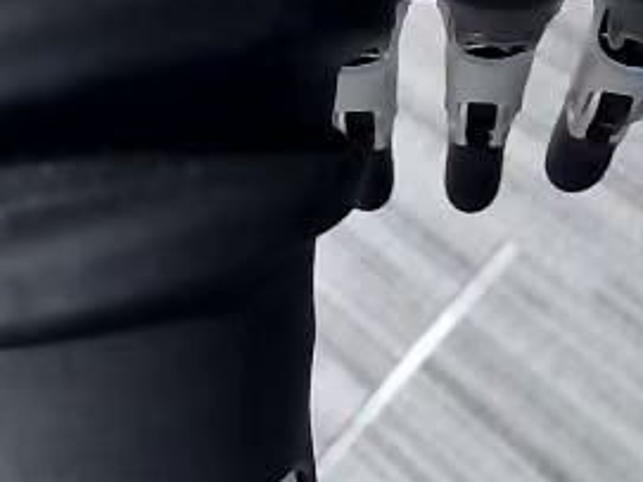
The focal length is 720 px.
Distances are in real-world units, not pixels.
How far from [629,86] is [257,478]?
0.402ft

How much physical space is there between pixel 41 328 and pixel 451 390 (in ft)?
1.77

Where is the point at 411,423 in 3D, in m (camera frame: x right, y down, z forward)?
(0.074, 0.147, 0.561)

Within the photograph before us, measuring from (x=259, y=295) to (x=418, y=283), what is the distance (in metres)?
0.56

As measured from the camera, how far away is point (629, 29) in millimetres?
129

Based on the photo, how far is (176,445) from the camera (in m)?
0.05

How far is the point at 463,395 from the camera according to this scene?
0.56m

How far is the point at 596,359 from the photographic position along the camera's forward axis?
52.6cm

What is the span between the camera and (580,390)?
1.710 ft

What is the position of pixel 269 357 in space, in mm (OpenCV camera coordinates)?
(-4, 9, 57)

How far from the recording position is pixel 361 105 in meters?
0.14

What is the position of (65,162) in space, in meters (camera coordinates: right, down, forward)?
(-0.016, -0.005, 0.046)

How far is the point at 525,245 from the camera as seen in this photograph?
585mm

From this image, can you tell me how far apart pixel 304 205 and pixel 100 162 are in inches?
0.60

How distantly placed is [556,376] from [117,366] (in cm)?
52.9

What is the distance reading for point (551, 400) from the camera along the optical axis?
527mm

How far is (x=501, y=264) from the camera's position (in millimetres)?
587
